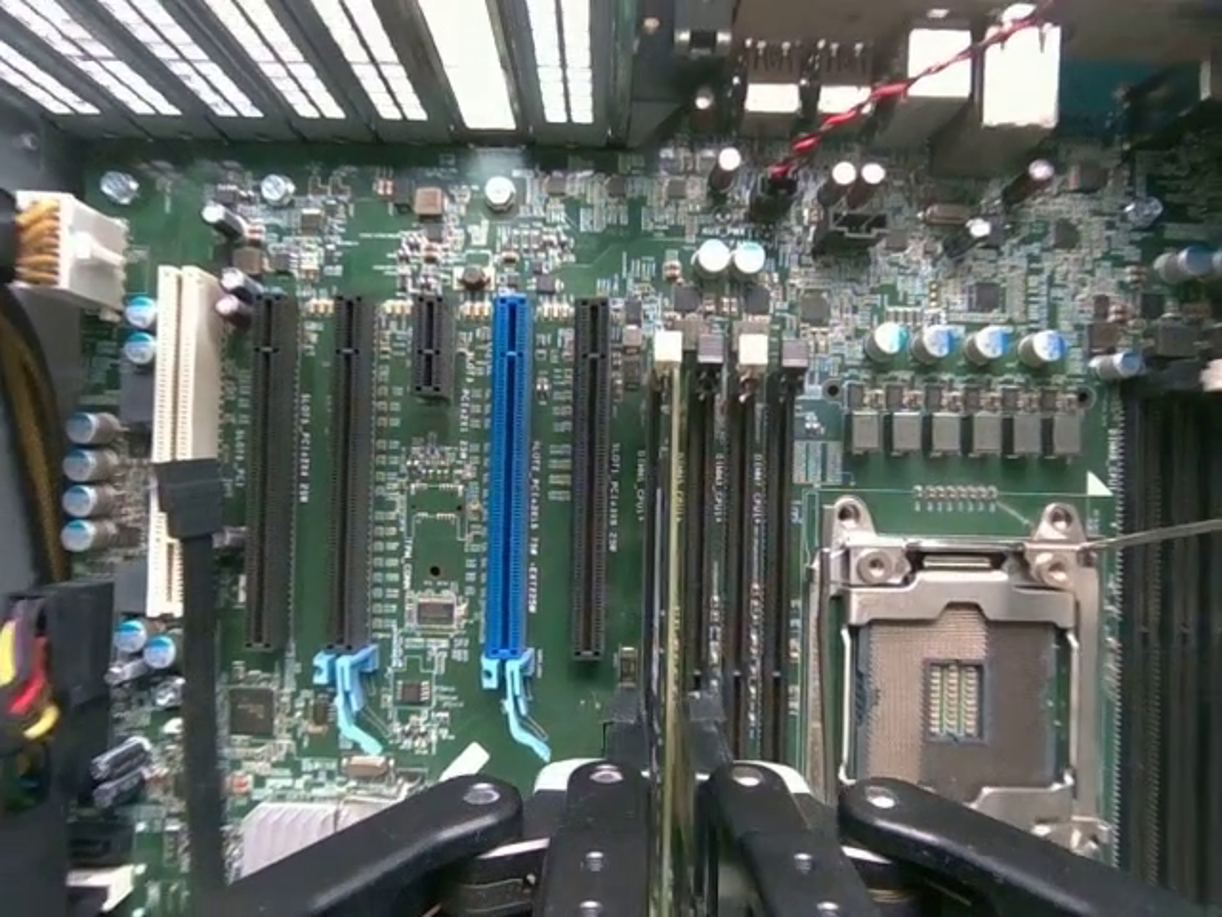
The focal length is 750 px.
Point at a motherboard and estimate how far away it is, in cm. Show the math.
Position in the image: (579, 434)
Edges: (79, 530), (1118, 521)
Span in pixels = sqrt((1118 - 79)^2 + (530 - 521)^2) = 1039 px
Real span ≈ 26.9 cm
Distance = focal length * real span / span in pixels = 750 * 26.9 / 1039 = 19.4 cm
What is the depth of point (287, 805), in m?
0.193
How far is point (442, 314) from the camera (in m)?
0.188
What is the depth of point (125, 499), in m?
0.196
